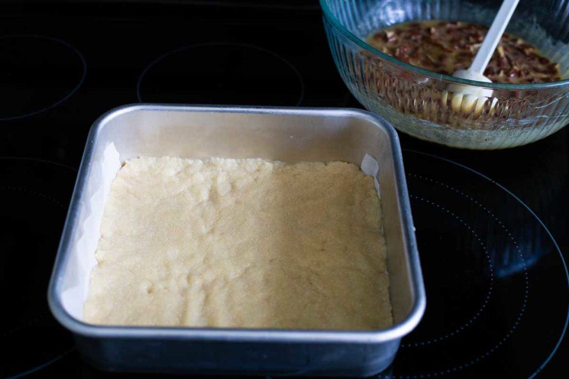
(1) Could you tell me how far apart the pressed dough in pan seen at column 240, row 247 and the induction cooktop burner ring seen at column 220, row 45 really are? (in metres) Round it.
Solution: 0.26 metres
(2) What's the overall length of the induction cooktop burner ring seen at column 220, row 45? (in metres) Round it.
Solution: 0.14 metres
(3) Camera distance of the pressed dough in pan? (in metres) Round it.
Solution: 0.65 metres
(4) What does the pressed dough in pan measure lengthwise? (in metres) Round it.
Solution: 0.21 metres
